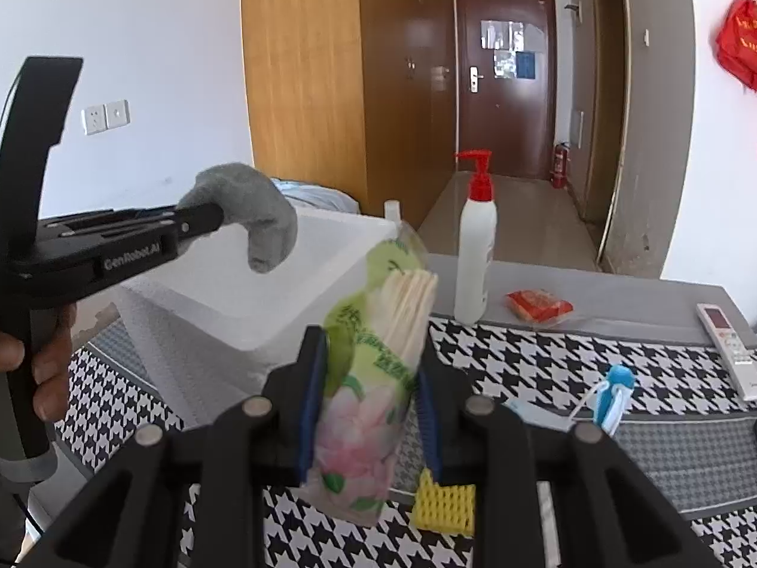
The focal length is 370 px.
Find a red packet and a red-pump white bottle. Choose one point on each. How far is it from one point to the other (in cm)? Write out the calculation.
Red packet: pixel (539, 306), depth ≈ 40.3 cm
Red-pump white bottle: pixel (477, 254), depth ≈ 37.9 cm
Gap in the image plane ≈ 10.9 cm
Depth gap = 40.3 − 37.9 = 2.4 cm
Distance = √(gap in the image plane² + depth gap²) = √(10.9² + 2.4²) = 11.2 cm
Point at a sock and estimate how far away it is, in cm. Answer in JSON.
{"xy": [253, 210], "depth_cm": 23.7}
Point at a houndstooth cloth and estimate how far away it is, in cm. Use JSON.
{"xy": [545, 367], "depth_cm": 33.9}
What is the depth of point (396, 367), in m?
0.090
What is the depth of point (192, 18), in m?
1.143
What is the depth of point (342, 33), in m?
1.289
